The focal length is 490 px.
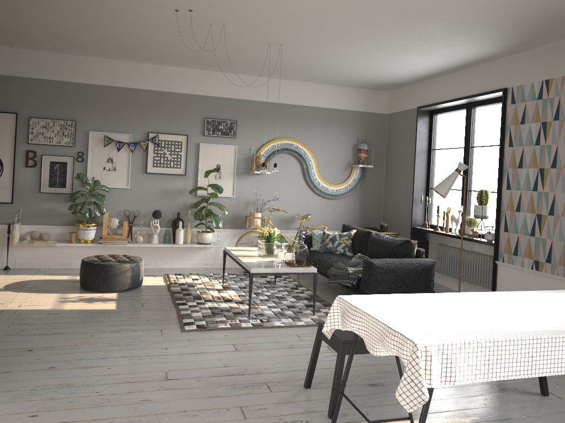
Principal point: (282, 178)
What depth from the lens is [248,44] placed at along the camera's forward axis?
5.80 metres

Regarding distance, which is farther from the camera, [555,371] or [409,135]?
[409,135]

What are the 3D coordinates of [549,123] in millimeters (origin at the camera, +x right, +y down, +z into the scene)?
(2793, -577, 5101)

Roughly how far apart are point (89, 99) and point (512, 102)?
219 inches

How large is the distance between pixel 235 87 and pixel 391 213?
3254 millimetres

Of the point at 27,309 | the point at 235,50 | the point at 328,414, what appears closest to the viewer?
the point at 328,414

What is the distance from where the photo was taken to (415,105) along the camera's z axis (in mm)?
7551

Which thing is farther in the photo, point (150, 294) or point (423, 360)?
point (150, 294)

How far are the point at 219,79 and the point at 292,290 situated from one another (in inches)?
134

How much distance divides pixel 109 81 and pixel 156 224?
7.08 ft

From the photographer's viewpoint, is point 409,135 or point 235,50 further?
point 409,135

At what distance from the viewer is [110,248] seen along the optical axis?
277 inches

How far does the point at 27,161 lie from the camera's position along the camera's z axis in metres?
6.69

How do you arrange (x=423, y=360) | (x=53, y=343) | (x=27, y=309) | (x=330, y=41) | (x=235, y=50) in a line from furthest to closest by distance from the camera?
1. (x=235, y=50)
2. (x=330, y=41)
3. (x=27, y=309)
4. (x=53, y=343)
5. (x=423, y=360)

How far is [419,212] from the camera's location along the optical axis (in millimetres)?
7436

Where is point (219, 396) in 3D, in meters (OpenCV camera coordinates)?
(-0.41, 1.41, 3.15)

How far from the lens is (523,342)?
216 centimetres

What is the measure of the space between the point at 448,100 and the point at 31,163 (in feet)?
19.0

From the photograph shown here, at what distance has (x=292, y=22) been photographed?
16.0 ft

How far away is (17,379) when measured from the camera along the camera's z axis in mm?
3248

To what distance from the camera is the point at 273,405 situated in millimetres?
3063

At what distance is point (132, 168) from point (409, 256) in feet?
13.4

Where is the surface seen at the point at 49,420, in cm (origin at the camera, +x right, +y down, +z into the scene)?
(-131, 136, 274)
